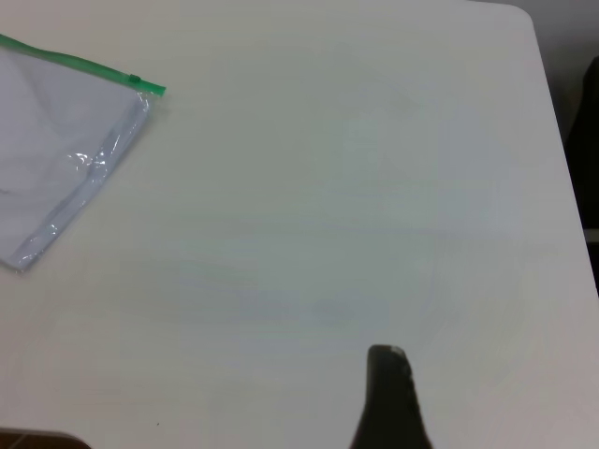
the spot at pixel column 43, row 263 or the spot at pixel column 459, row 156 farther away ... The spot at pixel column 459, row 156
the spot at pixel column 511, row 225 distance to camera ... 55.5 cm
distance the spot at pixel column 144, row 267 to the spot at pixel column 43, row 263 ... 8.9 cm
